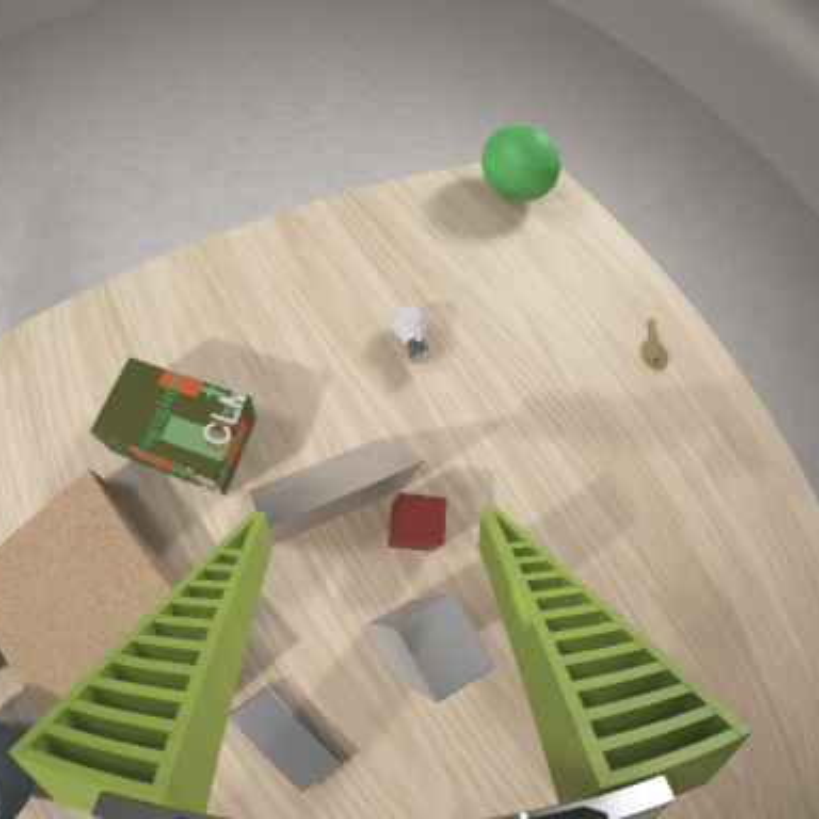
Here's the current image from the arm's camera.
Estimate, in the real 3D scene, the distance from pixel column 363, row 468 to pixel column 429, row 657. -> 96 millimetres
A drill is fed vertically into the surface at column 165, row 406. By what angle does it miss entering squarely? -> 0 deg
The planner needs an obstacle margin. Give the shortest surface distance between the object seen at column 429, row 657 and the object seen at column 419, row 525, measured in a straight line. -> 26 millimetres
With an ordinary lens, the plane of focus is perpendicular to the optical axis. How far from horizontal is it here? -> 28 deg
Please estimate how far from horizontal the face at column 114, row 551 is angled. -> 0 deg
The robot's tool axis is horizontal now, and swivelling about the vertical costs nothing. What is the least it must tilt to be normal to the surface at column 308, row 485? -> 34 deg
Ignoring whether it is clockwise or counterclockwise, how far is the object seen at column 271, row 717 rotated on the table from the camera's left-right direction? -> 47 deg
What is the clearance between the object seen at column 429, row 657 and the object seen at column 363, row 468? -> 53 millimetres
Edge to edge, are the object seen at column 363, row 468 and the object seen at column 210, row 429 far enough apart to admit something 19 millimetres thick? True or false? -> false
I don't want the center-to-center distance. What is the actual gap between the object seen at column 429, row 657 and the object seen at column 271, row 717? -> 48 millimetres
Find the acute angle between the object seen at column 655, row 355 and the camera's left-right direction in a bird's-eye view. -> 66 deg
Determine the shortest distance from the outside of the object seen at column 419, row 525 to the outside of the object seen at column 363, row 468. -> 5 millimetres
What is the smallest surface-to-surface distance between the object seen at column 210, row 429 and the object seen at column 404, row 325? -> 92 millimetres
